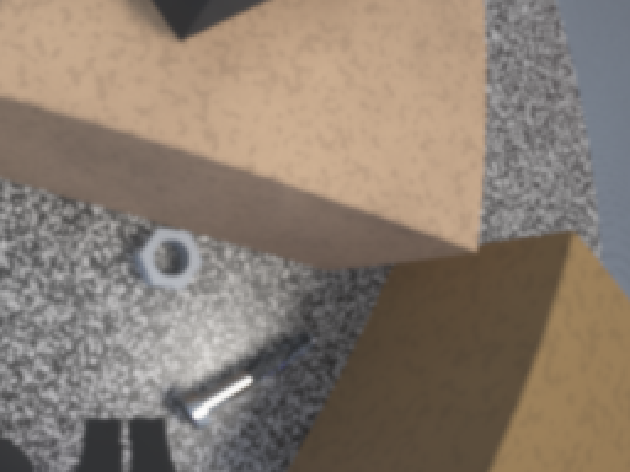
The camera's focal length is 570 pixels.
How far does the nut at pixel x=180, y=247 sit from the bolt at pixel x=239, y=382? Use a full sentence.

In the real scene, the bolt at pixel x=239, y=382 and the nut at pixel x=180, y=247 are separated by 2.0 inches, point to point.

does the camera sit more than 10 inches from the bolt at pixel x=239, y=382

No.

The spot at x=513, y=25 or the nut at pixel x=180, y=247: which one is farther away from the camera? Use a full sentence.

Given the spot at x=513, y=25 and the nut at pixel x=180, y=247, the farther one from the lens is the spot at x=513, y=25.

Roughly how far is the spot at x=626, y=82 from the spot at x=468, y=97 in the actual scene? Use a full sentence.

As the crow flies, the spot at x=626, y=82 to the spot at x=468, y=97 is 92.7 inches.

